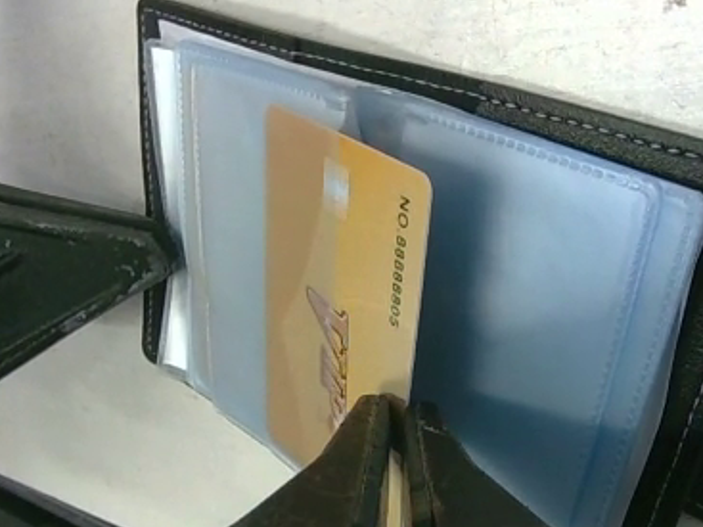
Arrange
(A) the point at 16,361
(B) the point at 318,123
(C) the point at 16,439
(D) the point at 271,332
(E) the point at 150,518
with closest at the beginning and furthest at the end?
(B) the point at 318,123, (D) the point at 271,332, (A) the point at 16,361, (E) the point at 150,518, (C) the point at 16,439

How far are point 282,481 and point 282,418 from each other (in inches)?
1.49

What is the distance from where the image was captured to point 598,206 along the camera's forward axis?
0.385 ft

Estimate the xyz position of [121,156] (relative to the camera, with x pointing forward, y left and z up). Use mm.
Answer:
(225, 66, 30)

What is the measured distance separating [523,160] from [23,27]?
0.184 metres

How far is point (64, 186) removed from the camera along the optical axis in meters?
0.252

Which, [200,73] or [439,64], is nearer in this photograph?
[439,64]

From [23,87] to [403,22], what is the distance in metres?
0.154

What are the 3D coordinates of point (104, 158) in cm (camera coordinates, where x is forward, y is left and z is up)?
(23.1, 7.2, 3.1)

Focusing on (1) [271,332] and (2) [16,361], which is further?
(2) [16,361]

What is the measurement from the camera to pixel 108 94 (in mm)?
223

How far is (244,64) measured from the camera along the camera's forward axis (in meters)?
0.166

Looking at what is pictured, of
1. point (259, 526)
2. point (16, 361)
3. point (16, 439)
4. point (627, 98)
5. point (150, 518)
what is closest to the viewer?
point (259, 526)

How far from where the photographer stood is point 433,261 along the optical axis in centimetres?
14.6

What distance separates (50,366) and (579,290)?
0.743ft

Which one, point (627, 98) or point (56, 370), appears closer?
point (627, 98)

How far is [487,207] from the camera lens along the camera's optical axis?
134 mm

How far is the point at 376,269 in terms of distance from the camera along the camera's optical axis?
0.451 feet

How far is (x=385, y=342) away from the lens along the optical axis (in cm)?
13.9

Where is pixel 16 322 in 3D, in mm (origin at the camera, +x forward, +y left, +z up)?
(202, 87, -16)

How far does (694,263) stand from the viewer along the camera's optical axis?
112 mm

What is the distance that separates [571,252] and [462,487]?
0.157ft

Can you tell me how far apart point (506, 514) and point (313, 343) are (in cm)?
8.3
